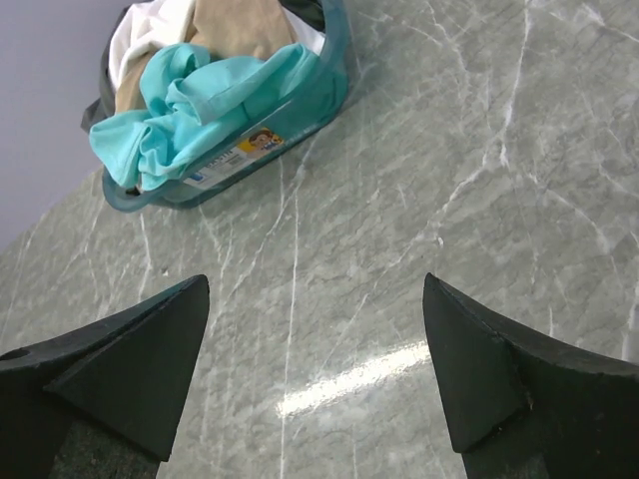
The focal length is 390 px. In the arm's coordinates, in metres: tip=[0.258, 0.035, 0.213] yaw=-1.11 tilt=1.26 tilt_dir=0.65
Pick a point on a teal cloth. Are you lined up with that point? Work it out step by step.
Teal cloth: at (201, 99)
Spot straight below the gripper: (453, 332)
Offset right in the image ~ -0.165 m
Offset up in the image ~ 0.196 m
Image right, in the arm's axes = (cos(yaw), sin(yaw)) = (cos(-1.11), sin(-1.11)) = (0.445, -0.896)
Image up, in the arm's axes = (-sin(yaw), cos(yaw)) = (0.896, 0.445)
Move = offset right * image right + offset up * image up = -0.165 * (0.445, -0.896) + 0.196 * (0.896, 0.445) = (0.102, 0.235) m
Goal = tip + move = (0.258, 0.035) + (0.102, 0.235) = (0.360, 0.270) m
Distance to move = sqrt(0.102**2 + 0.235**2) = 0.256 m
Lined up (within 0.02 m)? 0.256 >= 0.02, so no
